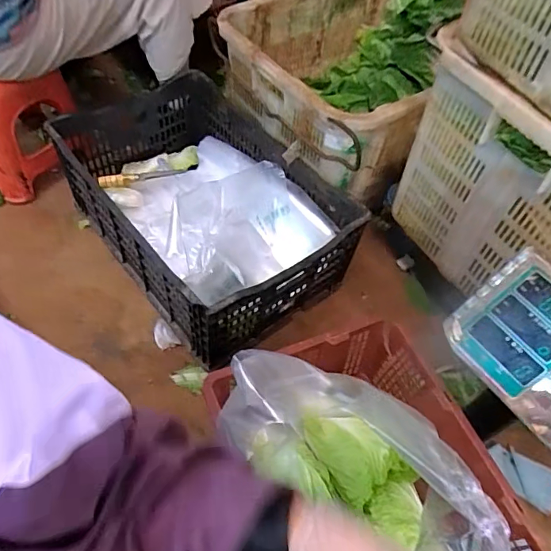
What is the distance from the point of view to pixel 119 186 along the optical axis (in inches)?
41.37

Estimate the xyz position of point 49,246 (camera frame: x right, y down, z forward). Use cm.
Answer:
(-54.6, -6.8, 105.0)

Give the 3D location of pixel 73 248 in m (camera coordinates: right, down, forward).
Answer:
(-0.482, -0.063, 1.040)

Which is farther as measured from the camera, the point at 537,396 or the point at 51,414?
the point at 537,396

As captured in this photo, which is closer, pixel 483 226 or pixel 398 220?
pixel 483 226

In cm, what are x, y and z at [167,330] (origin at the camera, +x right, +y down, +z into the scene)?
(-22.9, 11.8, 91.9)

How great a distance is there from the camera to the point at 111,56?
1.374m

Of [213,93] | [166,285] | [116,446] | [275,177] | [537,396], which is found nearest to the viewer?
[116,446]

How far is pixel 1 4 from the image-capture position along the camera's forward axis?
82.7 cm

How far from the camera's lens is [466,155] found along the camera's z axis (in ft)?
2.468

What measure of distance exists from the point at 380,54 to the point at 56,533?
1289 mm

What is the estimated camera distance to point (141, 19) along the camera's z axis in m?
0.997

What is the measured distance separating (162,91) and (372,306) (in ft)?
2.386

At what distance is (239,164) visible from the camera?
1093mm

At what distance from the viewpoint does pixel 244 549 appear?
0.249 meters

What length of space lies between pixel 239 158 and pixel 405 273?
19.39 inches

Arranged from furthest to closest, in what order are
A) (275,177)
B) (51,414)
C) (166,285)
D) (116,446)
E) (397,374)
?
(275,177)
(166,285)
(397,374)
(116,446)
(51,414)

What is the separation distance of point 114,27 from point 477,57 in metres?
0.763

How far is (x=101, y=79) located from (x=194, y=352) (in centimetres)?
101.9

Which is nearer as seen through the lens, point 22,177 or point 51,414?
point 51,414

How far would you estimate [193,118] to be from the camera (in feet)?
3.762

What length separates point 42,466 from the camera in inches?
8.92

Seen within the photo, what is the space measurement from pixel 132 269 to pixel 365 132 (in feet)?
1.851
